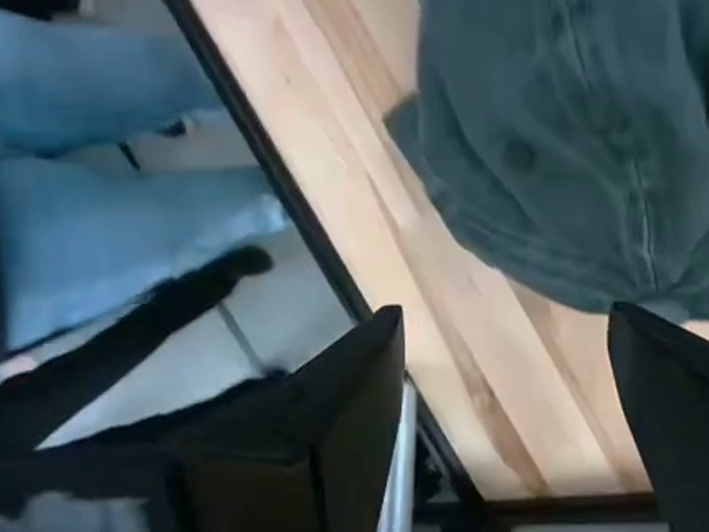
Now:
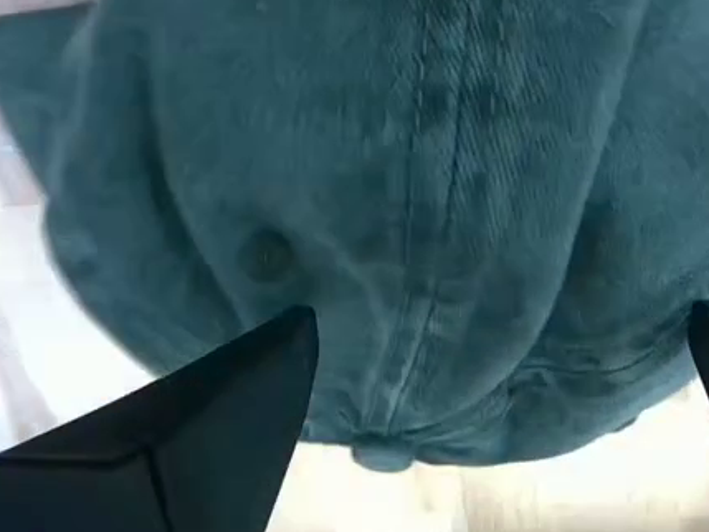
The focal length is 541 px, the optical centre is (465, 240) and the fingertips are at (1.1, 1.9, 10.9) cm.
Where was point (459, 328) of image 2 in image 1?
[658, 174]
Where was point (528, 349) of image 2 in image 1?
out of view
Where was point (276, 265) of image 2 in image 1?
[527, 161]
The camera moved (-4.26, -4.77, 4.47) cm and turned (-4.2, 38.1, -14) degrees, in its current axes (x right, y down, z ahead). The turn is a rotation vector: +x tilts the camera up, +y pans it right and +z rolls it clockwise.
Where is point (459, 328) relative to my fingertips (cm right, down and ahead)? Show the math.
Match in image 1: (658, 174)
Lens distortion: small
Corrected for the turn = (658, 174) rotated by (4.2, -38.1, 14) degrees = (304, 137)
Parallax in y = 137 - 328 = -191 px
Pixels from centre = 137 - 240 = -103 px
Depth = (focal length × move down - pixels from centre × move ahead) / parallax = (541 × (-4.77) - (-103) × 4.47) / (-191) = (-2580.57 - (-460.41)) / (-191) = -2120.16 / (-191) = 11.1 cm
Right of the camera = (x - centre x) × depth / focal length = (459 - 465) × 11.1 / 541 = -0.1 cm
Down from the camera = (y - centre y) × depth / focal length = (328 - 240) × 11.1 / 541 = 1.8 cm
Offset = (right, down, depth) - fingertips = (-0.1, 1.8, 11.1) - (1.1, 1.9, 10.9) = (-1.2, -0.1, 0.2) cm
Is that point where the fingertips would close? yes
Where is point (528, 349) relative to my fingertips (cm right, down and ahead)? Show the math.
Match in image 1: out of view, so can't triangulate
Estimated depth ≈ 11.7 cm
Right of the camera = (x - centre x) × depth / focal length = (528 - 465) × 11.7 / 541 = 1.4 cm
Down from the camera = (y - centre y) × depth / focal length = (349 - 240) × 11.7 / 541 = 2.4 cm
Offset = (right, down, depth) - fingertips = (1.4, 2.4, 11.7) - (1.1, 1.9, 10.9) = (0.3, 0.5, 0.8) cm
Is that point where the fingertips would close? maybe
